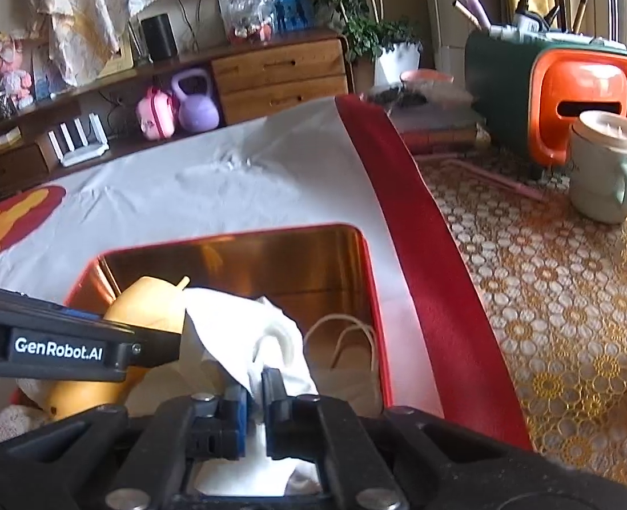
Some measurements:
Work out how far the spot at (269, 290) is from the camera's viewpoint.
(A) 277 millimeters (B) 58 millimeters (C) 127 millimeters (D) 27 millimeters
(A)
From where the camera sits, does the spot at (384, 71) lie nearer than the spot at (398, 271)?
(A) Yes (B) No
(B)
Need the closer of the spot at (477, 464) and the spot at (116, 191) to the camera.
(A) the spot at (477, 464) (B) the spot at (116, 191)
(A)
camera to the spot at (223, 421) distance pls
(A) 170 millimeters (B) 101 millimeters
(B)
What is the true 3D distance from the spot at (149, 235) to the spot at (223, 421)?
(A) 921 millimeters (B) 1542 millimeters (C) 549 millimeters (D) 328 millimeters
(D)
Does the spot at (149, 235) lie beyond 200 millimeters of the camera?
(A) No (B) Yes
(B)
